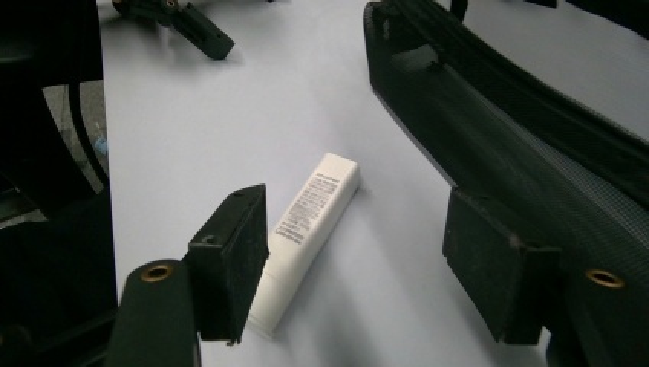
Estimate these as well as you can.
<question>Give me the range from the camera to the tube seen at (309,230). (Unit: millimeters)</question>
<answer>Roughly 145 mm.</answer>
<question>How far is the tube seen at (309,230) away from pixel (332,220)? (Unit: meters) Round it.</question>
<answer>Roughly 0.02 m.</answer>
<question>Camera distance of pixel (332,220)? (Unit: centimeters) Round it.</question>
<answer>Roughly 16 cm.</answer>
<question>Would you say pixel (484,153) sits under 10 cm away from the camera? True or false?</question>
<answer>False.</answer>
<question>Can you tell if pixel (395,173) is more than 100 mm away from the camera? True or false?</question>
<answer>True.</answer>
